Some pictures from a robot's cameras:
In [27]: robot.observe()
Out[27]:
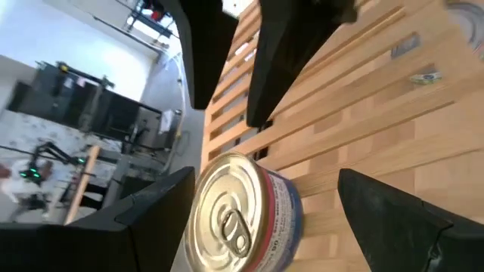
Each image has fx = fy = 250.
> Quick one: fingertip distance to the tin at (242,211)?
3.9 centimeters
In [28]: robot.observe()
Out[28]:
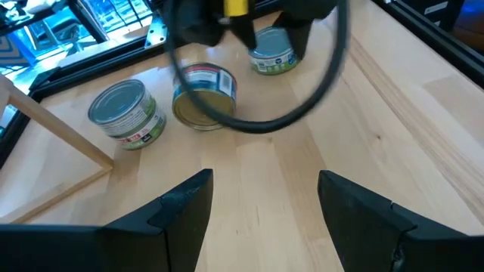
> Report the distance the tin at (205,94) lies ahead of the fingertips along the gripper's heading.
18.1 centimeters
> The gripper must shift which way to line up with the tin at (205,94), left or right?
Left
